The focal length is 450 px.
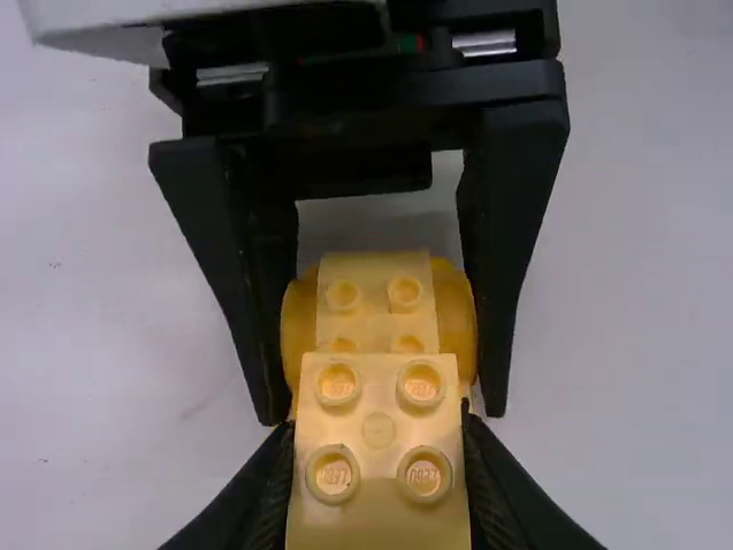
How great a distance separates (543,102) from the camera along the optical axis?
0.315ft

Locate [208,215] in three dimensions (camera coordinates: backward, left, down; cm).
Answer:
(-10.8, 3.7, -1.4)

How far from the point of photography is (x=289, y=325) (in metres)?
0.12

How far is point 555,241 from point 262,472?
14.5cm

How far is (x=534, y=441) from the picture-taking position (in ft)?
0.45

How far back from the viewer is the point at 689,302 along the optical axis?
15.8 cm

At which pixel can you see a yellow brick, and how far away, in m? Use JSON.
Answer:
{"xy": [379, 518], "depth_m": 0.076}

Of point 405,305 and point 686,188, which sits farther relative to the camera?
point 686,188

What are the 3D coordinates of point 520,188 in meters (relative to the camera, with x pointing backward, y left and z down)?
(-0.100, -0.035, -0.020)

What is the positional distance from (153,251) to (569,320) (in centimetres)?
16.1

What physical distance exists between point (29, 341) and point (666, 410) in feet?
0.73

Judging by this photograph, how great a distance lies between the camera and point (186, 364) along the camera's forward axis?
15.7 cm

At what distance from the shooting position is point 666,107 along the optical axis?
0.679 feet

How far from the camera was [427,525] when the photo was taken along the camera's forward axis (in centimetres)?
7.6

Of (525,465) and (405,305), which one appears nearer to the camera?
(405,305)

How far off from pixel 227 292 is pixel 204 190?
2.6 cm

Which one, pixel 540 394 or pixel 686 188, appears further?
pixel 686 188

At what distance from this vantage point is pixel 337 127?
10.6cm
